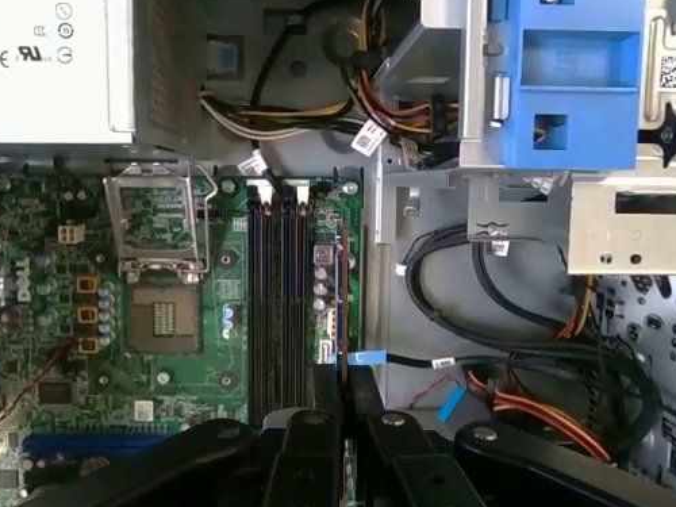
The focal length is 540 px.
Find the depth of the point at (356,330). [inches] Write numbers in words.
thirteen inches

Work out whether the point at (540,464) or the point at (476,41) is the more distant one.
the point at (476,41)

Say the depth of the point at (277,25). [inches] Write numbers in words.
twelve inches

Say the depth of the point at (302,96). [inches] Write numbers in words.
thirteen inches

